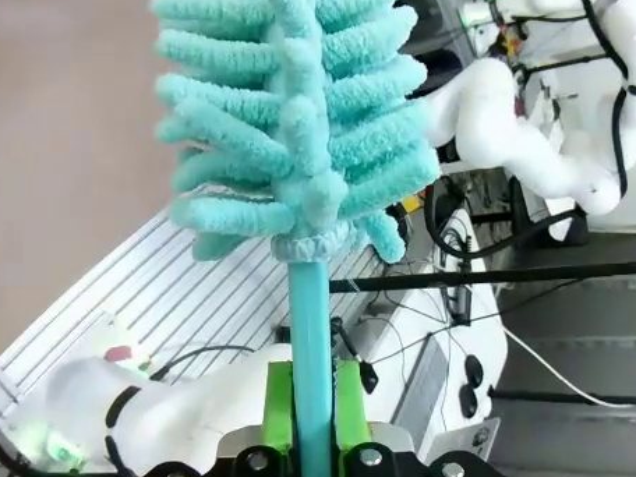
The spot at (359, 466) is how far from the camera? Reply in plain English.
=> Close to 4.0 inches.
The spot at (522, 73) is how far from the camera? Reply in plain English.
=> Close to 90.1 inches.
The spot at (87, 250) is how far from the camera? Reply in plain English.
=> Close to 21.1 inches.
